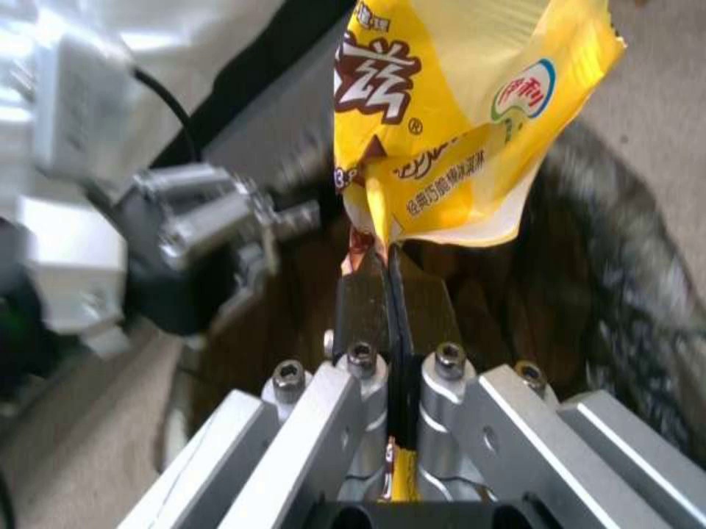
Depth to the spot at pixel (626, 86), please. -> about 69.7 centimetres
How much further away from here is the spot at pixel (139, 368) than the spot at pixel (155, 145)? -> about 11.7 centimetres
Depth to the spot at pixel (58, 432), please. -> about 71.1 centimetres
